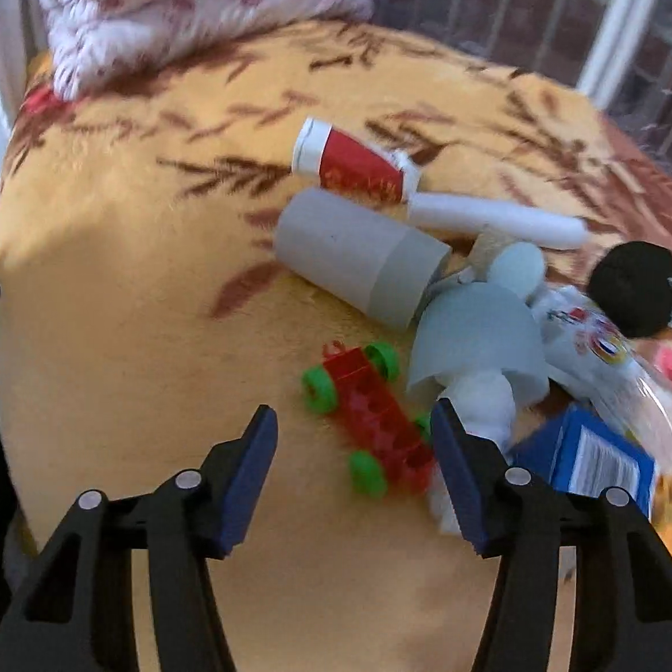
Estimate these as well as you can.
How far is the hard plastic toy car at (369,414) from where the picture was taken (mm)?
Around 136 millimetres
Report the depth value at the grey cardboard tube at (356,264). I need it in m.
Around 0.156 metres
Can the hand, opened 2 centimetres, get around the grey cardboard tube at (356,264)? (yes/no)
No
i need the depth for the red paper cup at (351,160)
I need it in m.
Around 0.205 metres
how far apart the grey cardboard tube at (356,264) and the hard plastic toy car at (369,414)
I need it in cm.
Around 6.5 centimetres
